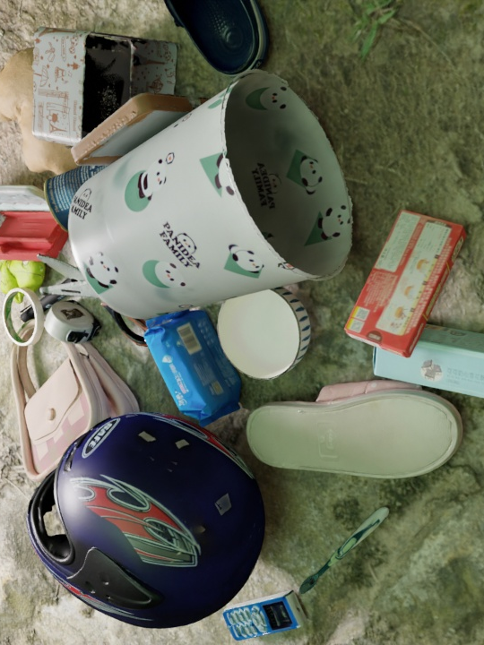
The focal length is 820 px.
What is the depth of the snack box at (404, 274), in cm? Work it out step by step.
Opposite edges: (435, 217), (375, 346)
Actual size ≈ 15.2 cm
Apparent size = √((435 − 375)² + (346 − 217)²) = 142 px
Depth = focal length × actual size ÷ apparent size = 820 × 15.2 ÷ 142 = 87.8 cm
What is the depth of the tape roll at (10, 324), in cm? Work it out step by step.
Opposite edges: (22, 288), (22, 347)
Actual size ≈ 8.6 cm
Apparent size = 347 − 288 = 59 px
Depth = focal length × actual size ÷ apparent size = 820 × 8.6 ÷ 59 = 119.5 cm
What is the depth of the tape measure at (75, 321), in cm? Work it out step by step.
Opposite edges: (43, 323), (100, 323)
Actual size ≈ 8.1 cm
Apparent size = 100 − 43 = 57 px
Depth = focal length × actual size ÷ apparent size = 820 × 8.1 ÷ 57 = 116.5 cm
